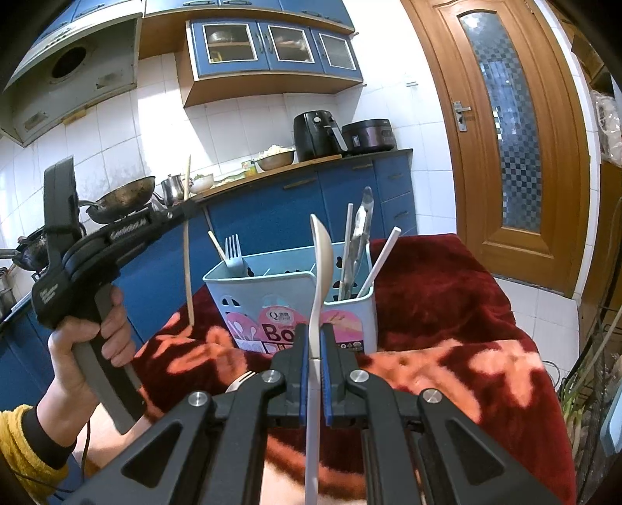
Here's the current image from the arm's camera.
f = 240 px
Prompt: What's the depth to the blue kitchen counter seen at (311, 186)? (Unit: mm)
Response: 909mm

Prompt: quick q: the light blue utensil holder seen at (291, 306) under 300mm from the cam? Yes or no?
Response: yes

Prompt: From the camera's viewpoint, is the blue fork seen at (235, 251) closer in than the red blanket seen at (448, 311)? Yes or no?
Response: no

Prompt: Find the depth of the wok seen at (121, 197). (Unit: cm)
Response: 59.2cm

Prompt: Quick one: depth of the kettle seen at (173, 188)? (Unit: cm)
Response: 91.8cm

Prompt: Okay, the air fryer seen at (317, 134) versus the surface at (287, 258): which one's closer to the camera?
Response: the surface at (287, 258)

